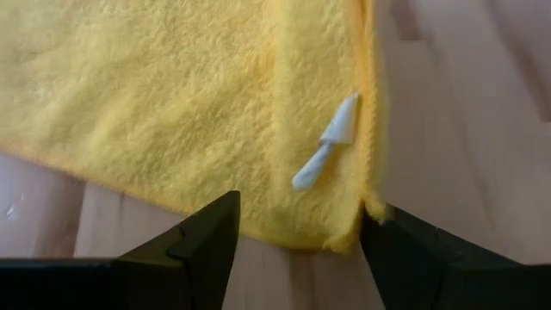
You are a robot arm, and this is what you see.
Depth to the surface at (229,28), please. Answer in cm. Leave out the unit.
Answer:
15.9
Depth to the surface at (403,105), please. Answer in cm. Leave out the unit.
Answer:
14.5
Depth to the surface at (459,170), please. Answer in cm. Leave out the unit.
Answer:
13.2
Depth to the surface at (461,73), please. Answer in cm. Leave out the unit.
Answer:
15.2
Depth to the surface at (381,27), please. Answer in cm. Leave out the unit.
Answer:
16.4
Depth to the surface at (490,19), please. Answer in cm. Leave out the unit.
Answer:
16.7
